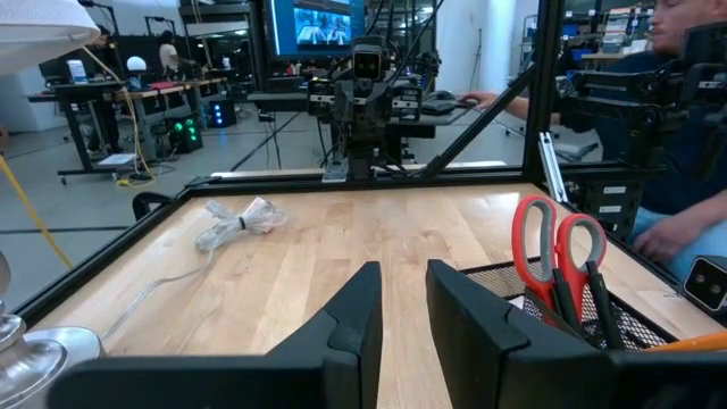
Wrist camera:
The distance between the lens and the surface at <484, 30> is 5.242 m.
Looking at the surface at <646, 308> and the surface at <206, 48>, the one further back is the surface at <206, 48>.
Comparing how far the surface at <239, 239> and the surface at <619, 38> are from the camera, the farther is the surface at <619, 38>.
